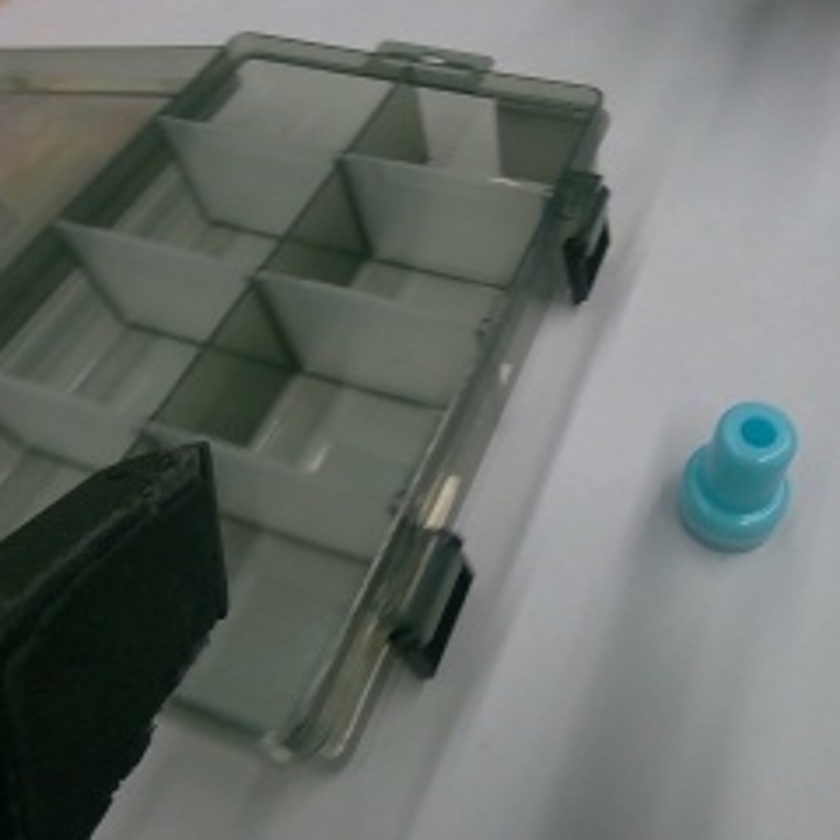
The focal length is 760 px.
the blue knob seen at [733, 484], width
2.5 centimetres

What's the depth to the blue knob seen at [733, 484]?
17.2 centimetres

